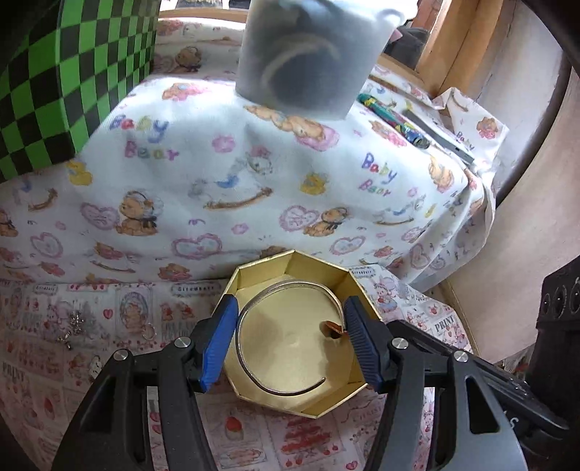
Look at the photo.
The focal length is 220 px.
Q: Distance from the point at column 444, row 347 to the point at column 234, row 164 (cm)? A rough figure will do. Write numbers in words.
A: Sixteen centimetres.
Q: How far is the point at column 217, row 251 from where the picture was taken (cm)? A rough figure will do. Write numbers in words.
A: Sixteen centimetres.
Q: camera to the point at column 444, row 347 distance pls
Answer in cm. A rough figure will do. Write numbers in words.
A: Ten centimetres.
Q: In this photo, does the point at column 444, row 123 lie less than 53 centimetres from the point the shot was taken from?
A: Yes.
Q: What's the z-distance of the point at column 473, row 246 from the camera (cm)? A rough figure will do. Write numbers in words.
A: Twenty-four centimetres.
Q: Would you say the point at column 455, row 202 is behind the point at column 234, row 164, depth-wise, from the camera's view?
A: Yes.
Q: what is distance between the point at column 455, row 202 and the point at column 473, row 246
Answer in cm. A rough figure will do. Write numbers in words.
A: Twelve centimetres.
